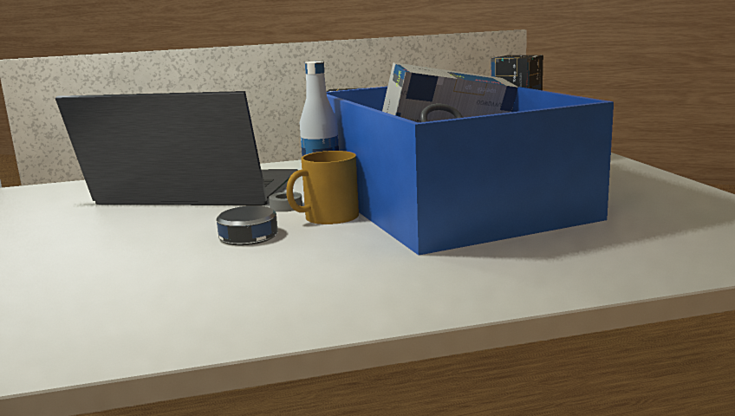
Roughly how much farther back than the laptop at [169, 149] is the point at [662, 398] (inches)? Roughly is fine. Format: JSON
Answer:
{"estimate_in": 20}
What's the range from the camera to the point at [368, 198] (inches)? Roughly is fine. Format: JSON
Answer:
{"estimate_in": 40}
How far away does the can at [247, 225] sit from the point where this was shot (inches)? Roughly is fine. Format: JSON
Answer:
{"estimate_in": 37}
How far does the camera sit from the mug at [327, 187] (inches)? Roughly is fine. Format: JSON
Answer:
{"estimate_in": 39}
